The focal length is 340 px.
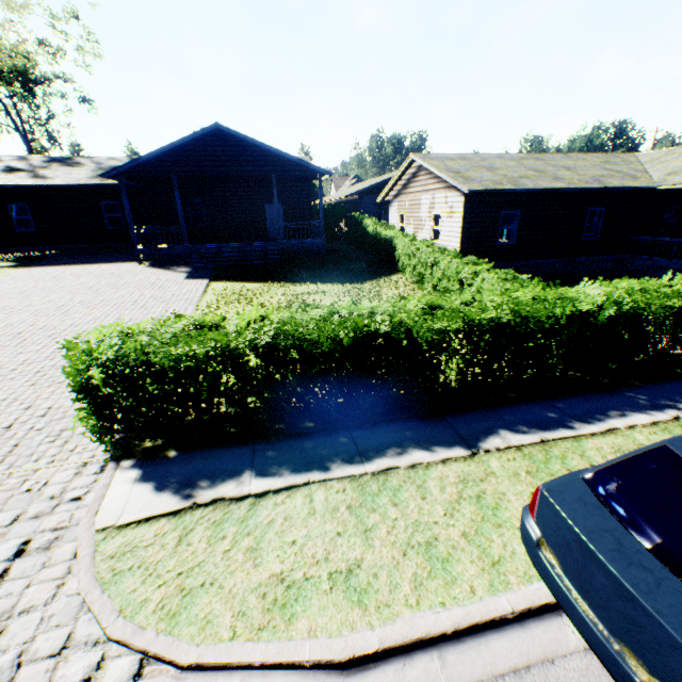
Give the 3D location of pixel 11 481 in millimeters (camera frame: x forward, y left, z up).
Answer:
(5211, 5040, -2141)

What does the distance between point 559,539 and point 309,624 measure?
2415 mm

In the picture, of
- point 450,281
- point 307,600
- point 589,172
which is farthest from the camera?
point 589,172

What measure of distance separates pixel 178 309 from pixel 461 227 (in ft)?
43.1

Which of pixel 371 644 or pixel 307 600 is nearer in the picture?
pixel 371 644

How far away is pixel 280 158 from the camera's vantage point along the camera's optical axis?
1798 centimetres

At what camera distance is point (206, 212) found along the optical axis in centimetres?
2256

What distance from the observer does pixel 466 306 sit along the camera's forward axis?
274 inches

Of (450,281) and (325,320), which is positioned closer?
(325,320)

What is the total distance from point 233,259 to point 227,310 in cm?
735

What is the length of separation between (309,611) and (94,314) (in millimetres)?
12205

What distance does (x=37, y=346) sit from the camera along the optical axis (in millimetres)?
9484

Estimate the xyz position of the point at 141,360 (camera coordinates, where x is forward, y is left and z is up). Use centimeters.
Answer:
(521, 305, -30)

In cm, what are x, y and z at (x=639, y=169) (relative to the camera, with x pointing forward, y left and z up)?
(1894, -1660, 950)

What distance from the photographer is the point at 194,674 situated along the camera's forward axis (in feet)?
9.66

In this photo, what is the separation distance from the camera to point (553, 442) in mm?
5562

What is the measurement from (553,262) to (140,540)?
68.4 feet

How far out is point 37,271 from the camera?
57.1 ft

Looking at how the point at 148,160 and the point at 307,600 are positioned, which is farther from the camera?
the point at 148,160

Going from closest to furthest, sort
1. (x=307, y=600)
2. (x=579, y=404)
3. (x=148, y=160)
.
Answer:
(x=307, y=600)
(x=579, y=404)
(x=148, y=160)

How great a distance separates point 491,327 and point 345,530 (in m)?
4.25

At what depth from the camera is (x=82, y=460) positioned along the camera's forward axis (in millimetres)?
5602

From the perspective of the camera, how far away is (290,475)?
5031 millimetres
